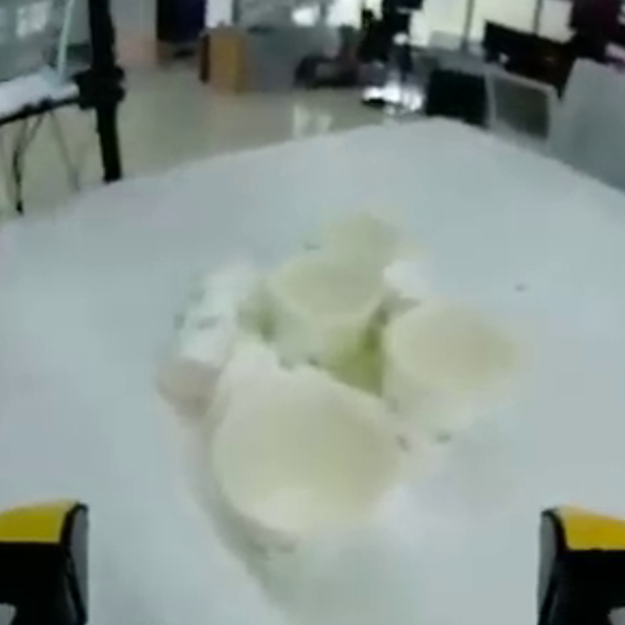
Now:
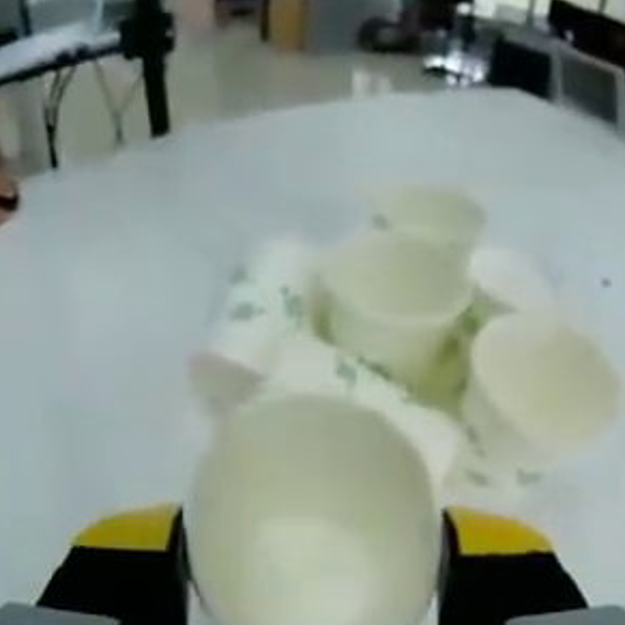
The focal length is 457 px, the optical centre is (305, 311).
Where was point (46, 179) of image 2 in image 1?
[15, 224]
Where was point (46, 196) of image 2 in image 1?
[16, 239]
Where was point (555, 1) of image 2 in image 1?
[489, 25]
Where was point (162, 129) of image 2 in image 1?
[115, 174]
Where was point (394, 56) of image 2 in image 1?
[333, 91]
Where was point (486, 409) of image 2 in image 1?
[403, 383]
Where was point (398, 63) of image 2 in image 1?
[337, 97]
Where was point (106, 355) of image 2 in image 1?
[86, 371]
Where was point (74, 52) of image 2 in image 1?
[37, 103]
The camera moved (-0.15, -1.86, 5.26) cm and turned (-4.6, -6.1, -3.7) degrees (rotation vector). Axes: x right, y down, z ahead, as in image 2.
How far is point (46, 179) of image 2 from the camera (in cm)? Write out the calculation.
Same point in image 1: (15, 224)
Lens distortion: too large to triangulate
Depth by eye ≈ 47.9 cm
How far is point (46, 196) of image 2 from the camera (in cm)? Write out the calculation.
Same point in image 1: (16, 239)
Lens distortion: too large to triangulate
Depth by eye ≈ 44.4 cm
